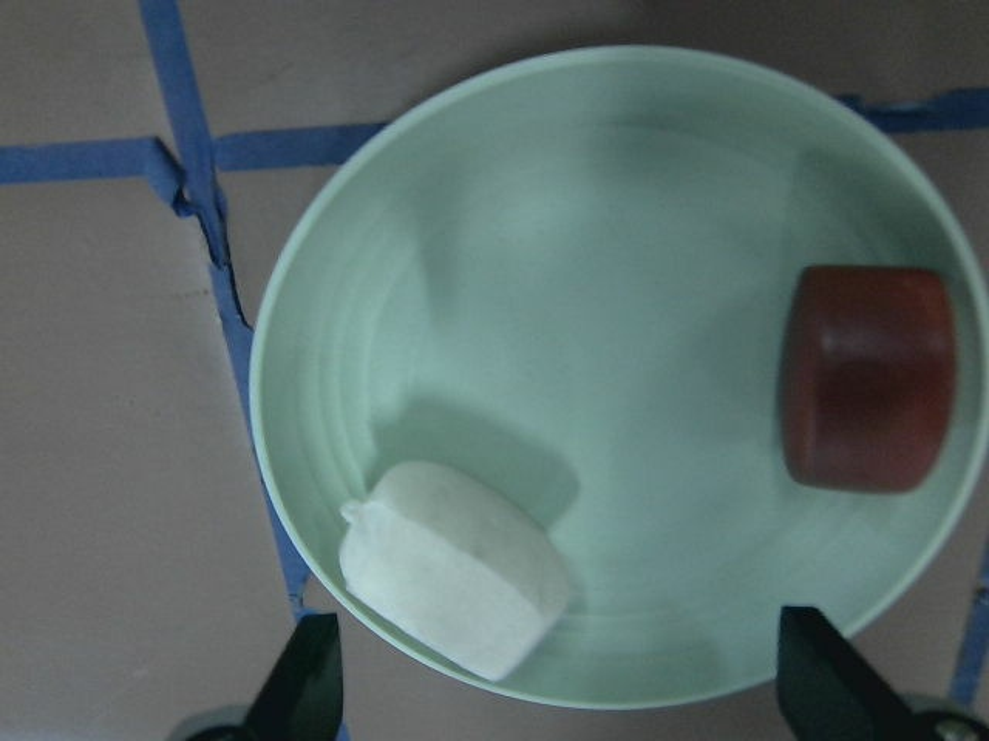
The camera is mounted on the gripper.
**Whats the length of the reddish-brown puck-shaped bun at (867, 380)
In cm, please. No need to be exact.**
about 6cm

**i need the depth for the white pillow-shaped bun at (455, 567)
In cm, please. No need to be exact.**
about 19cm

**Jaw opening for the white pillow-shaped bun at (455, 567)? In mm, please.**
about 62mm

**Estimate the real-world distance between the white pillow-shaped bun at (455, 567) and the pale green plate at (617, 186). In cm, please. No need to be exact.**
about 11cm

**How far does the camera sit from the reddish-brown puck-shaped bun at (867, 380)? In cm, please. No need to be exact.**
about 17cm

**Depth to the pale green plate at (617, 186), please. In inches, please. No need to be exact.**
about 7in

